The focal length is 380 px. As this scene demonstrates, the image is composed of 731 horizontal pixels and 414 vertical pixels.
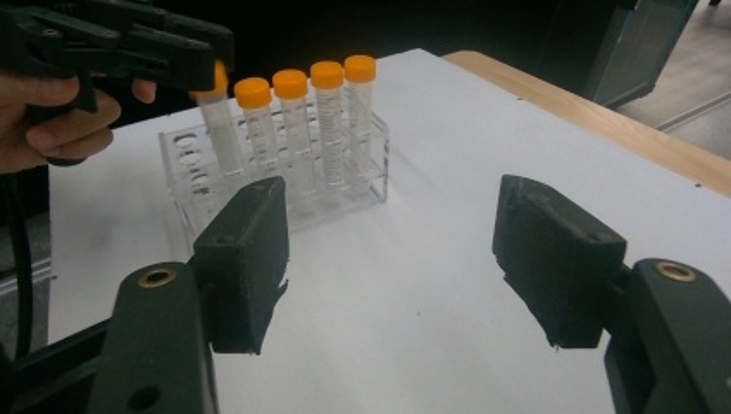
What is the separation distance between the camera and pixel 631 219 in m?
0.30

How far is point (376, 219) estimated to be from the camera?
307mm

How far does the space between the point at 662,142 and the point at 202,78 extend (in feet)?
1.54

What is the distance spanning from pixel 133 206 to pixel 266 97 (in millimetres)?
190

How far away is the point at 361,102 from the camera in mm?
261

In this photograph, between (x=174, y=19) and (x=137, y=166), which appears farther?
(x=137, y=166)

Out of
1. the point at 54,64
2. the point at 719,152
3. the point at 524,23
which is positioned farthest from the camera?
the point at 719,152

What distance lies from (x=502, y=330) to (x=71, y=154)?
0.29 m

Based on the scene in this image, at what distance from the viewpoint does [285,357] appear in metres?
0.22

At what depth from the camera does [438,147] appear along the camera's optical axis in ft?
1.25

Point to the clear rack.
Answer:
[185,159]

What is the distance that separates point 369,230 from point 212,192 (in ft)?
0.39

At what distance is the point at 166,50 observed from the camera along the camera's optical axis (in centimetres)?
18.0

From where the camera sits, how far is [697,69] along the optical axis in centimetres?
212.1

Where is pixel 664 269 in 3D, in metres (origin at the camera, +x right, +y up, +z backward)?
(0.052, -0.011, -0.065)

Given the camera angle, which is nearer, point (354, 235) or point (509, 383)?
point (509, 383)

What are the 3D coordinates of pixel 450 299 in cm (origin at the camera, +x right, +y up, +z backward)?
(5.7, -6.1, -24.9)

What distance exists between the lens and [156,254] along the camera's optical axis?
11.20 inches
